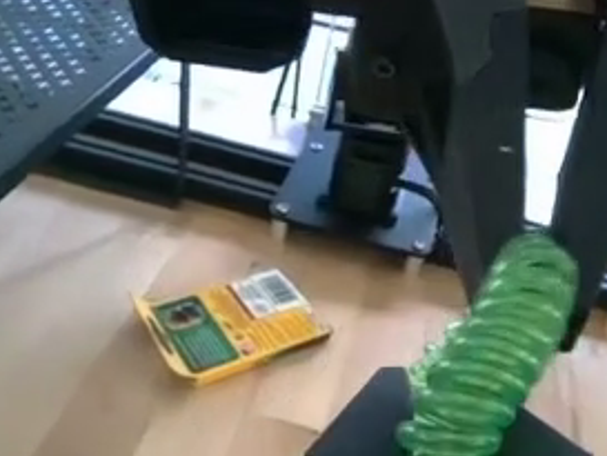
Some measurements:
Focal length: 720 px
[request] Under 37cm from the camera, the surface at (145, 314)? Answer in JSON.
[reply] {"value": false}
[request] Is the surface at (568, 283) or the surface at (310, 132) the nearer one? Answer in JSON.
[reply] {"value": "surface at (568, 283)"}
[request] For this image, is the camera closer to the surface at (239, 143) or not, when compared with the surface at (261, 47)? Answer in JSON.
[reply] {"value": false}
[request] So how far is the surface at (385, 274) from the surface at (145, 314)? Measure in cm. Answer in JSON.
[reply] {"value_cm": 18}
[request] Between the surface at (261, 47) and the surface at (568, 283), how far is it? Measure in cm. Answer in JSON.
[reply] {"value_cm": 11}
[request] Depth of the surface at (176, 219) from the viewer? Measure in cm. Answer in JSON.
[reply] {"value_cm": 56}
